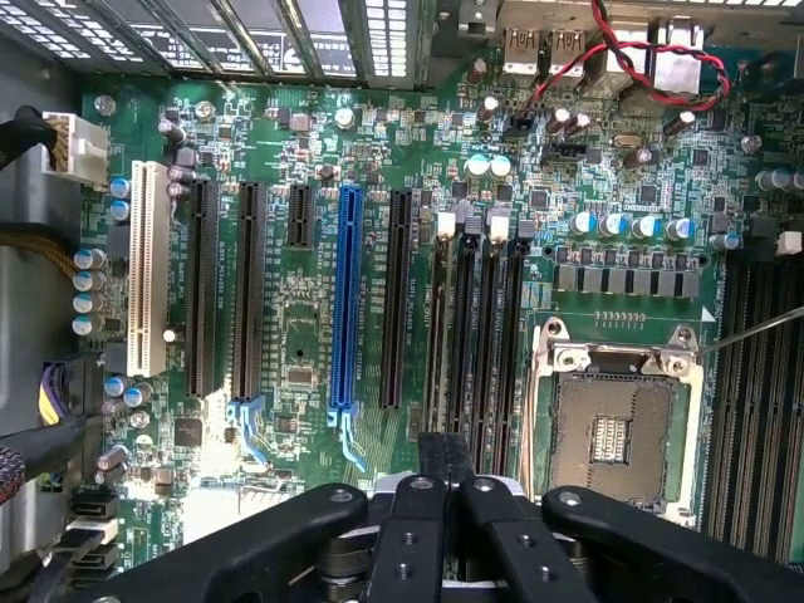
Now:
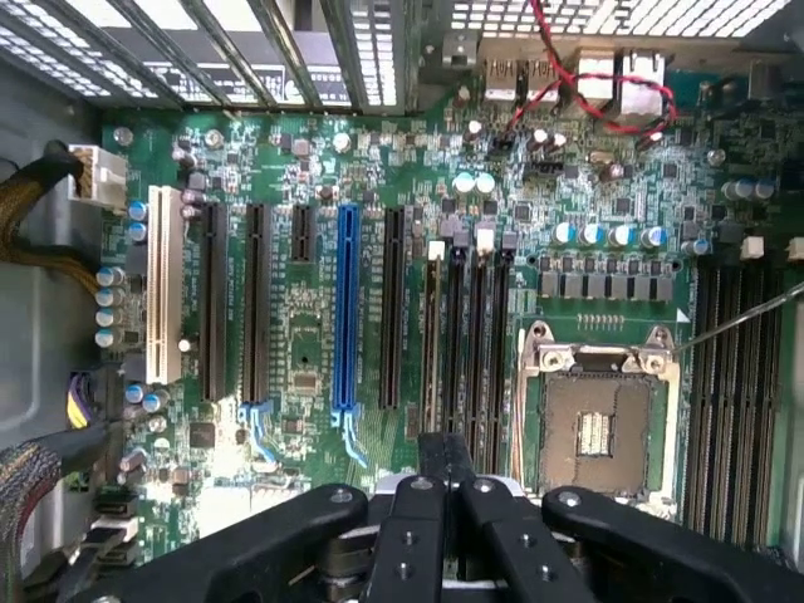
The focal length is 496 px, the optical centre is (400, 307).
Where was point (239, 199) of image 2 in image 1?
[231, 177]
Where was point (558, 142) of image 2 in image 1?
[581, 123]
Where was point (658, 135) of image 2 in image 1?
[691, 117]
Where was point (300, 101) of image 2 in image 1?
[301, 70]
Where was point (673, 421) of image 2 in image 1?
[695, 427]
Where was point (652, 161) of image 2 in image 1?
[681, 146]
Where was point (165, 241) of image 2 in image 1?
[149, 222]
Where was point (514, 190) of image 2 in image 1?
[531, 174]
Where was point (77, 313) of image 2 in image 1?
[51, 298]
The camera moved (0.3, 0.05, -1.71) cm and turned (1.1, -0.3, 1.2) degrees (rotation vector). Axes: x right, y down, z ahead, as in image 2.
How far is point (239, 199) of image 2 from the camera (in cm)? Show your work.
In image 1: (231, 177)
Lens distortion: small
With the camera's turn undone = (231, 177) rotated by (-1.1, 0.3, -1.2) degrees = (232, 191)
Parallax in y = 191 - 199 = -8 px, too small to triangulate
Depth by eye ≈ 22.3 cm
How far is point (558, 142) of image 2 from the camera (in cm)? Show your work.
In image 1: (581, 123)
Lens distortion: small
With the camera's turn undone = (581, 123) rotated by (-1.1, 0.3, -1.2) degrees = (579, 130)
Parallax in x = 579 - 558 = 21 px
Pixels from centre = 579 - 400 = 179 px
Depth = (focal length · move right - pixels from centre · move ahead) / parallax = (496 · 0.3 - 179 · (-1.71)) / 21 = (148.8 - (-306.09)) / 21 = 454.89 / 21 = 21.7 cm
